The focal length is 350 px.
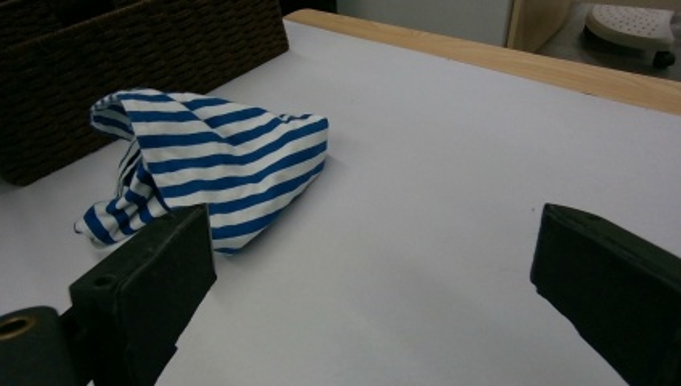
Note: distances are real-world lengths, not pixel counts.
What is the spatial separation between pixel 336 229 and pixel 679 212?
229 mm

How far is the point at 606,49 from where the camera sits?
1.497 m

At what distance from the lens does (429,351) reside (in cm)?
19.3

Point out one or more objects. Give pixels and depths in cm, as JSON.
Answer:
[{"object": "cloth", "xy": [217, 156], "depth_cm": 27.6}, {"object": "basket", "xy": [121, 65], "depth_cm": 37.6}]

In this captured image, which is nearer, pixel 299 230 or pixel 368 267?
pixel 368 267

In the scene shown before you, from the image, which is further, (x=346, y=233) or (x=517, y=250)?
(x=346, y=233)

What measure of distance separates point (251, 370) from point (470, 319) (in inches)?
5.16

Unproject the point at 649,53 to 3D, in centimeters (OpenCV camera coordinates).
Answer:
(126.5, -56.6, 141.8)

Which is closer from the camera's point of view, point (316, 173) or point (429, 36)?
point (316, 173)

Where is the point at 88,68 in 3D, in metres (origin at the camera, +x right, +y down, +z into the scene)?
(-0.260, -0.129, 0.359)

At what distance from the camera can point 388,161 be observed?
31.0 cm

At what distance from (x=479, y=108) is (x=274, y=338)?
10.96 inches

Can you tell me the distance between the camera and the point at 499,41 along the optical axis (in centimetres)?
136.2

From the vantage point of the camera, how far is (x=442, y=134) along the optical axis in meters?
0.324

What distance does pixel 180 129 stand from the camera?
0.878 feet

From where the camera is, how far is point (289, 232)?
0.887 ft

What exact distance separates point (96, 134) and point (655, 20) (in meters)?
1.907

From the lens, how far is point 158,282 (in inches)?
2.64
